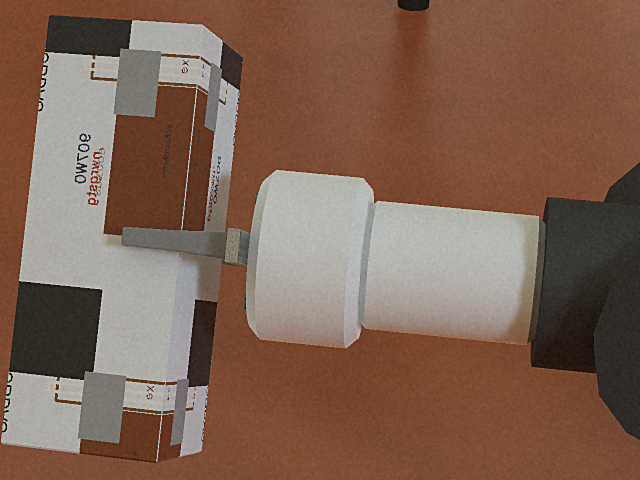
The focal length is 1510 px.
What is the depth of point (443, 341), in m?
0.867
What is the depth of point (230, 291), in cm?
90.6
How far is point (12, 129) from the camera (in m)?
1.087
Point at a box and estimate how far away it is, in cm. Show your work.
Position in the image: (95, 293)
Edges: (100, 455), (149, 21)
Apparent span = sqrt((149 - 100)**2 + (455 - 21)**2) = 437 px
Physical span ~ 18.0 cm
Distance = focal length * physical span / apparent span = 1510 * 18.0 / 437 = 62.2 cm
